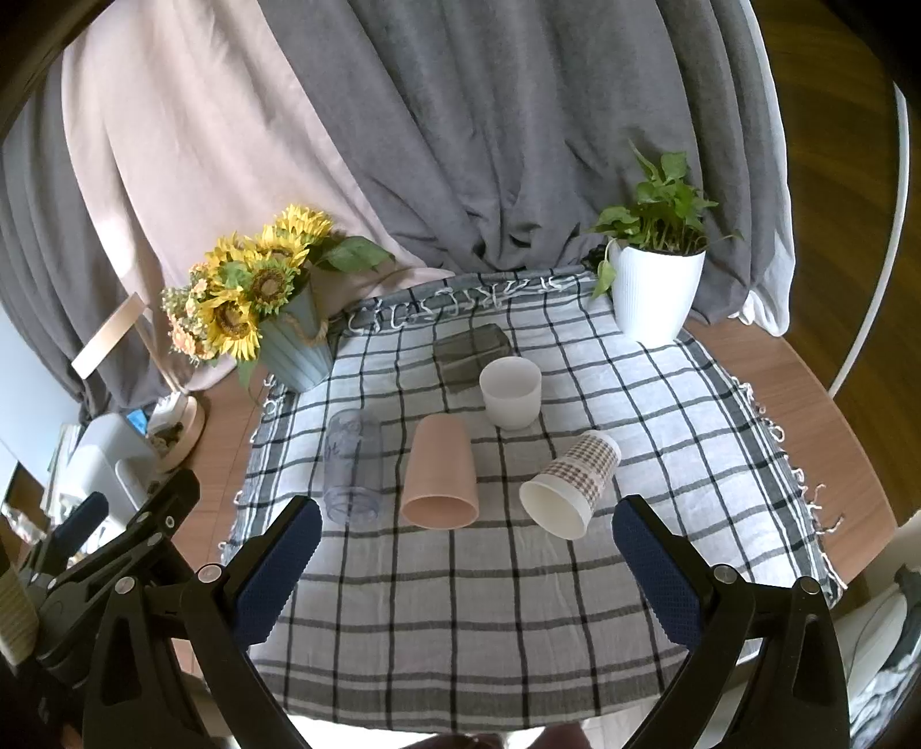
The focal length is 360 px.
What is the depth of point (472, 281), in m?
0.588
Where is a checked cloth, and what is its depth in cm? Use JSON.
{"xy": [490, 625], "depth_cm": 26.8}
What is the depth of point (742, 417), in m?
0.345
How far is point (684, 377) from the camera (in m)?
0.411
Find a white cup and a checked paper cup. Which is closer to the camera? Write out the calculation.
White cup: at (510, 381), depth ≈ 38.4 cm
Checked paper cup: at (561, 498), depth ≈ 27.5 cm
Compare the depths: 27.5 < 38.4
Answer: checked paper cup
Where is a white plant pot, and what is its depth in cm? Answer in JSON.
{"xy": [654, 290], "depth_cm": 39.4}
